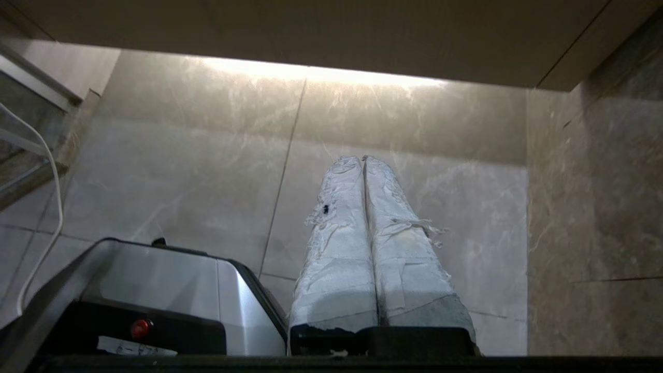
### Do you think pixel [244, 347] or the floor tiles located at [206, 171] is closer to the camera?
pixel [244, 347]

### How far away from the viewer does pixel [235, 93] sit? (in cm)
91.1 cm

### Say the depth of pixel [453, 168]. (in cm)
79.6 cm

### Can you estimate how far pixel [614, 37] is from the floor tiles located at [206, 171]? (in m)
0.834 m

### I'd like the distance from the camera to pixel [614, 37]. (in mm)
480 mm

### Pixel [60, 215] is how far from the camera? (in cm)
83.2 cm

